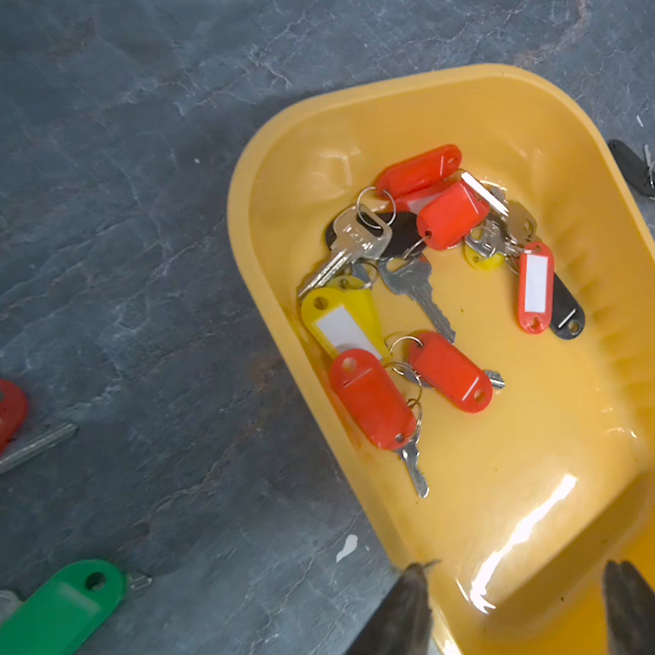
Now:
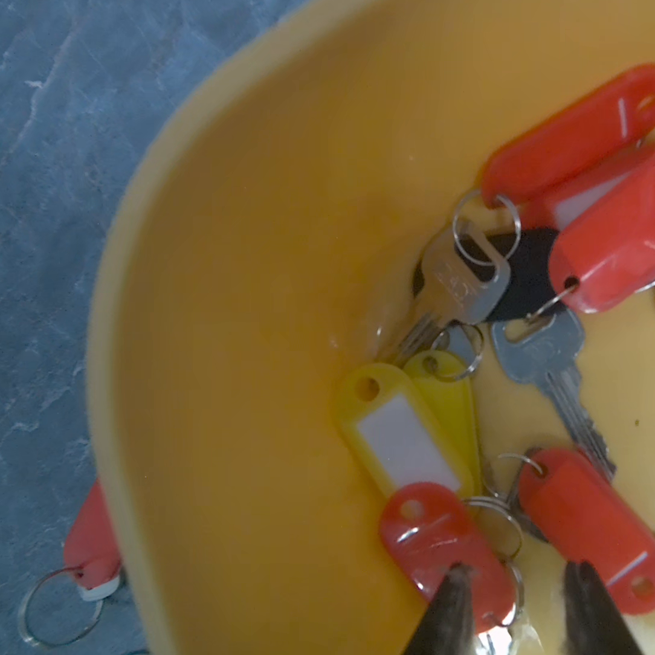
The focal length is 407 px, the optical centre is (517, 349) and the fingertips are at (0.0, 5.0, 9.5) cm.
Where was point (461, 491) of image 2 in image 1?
[374, 352]
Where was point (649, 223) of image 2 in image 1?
[459, 210]
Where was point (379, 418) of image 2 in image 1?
[327, 317]
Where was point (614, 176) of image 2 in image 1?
[436, 192]
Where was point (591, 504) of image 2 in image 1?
[448, 356]
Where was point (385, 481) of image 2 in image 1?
[333, 352]
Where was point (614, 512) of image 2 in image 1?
[459, 358]
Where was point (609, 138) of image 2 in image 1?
[435, 173]
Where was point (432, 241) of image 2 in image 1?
[339, 215]
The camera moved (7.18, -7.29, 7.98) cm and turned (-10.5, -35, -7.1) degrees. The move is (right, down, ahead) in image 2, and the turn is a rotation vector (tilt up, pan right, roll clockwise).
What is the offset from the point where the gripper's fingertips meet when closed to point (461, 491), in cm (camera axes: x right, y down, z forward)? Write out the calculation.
Match in image 1: (374, 352)
Lens distortion: small
With the camera's turn undone = (374, 352) rotated by (10.5, 35, 7.1) degrees = (636, 273)
Shift in y = 273 - 491 = -218 px
Pixels from centre = 273 - 349 = -76 px
Depth = (focal length * move down - pixels from centre * move ahead) / shift = (407 * (-7.29) - (-76) * 7.98) / (-218) = (-2967.03 - (-606.48)) / (-218) = -2360.55 / (-218) = 10.8 cm
Right of the camera ≈ -1.5 cm
Down from the camera ≈ 3.5 cm
From the fingertips = (right, down, depth) - fingertips = (-1.5, 3.5, 10.8) - (0.0, 5.0, 9.5) = (-1.5, -1.5, 1.3) cm
Between the fingers? no
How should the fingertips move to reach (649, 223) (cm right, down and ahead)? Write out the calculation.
Match in image 1: (459, 210)
Lens distortion: small, but non-square pixels can throw off triangulation
Estimated depth ≈ 9.4 cm
Right of the camera ≈ 3.1 cm
Down from the camera ≈ -2.7 cm
From the fingertips = (right, down, depth) - fingertips = (3.1, -2.7, 9.4) - (0.0, 5.0, 9.5) = (3.1, -7.7, -0.1) cm
Between the fingers? no
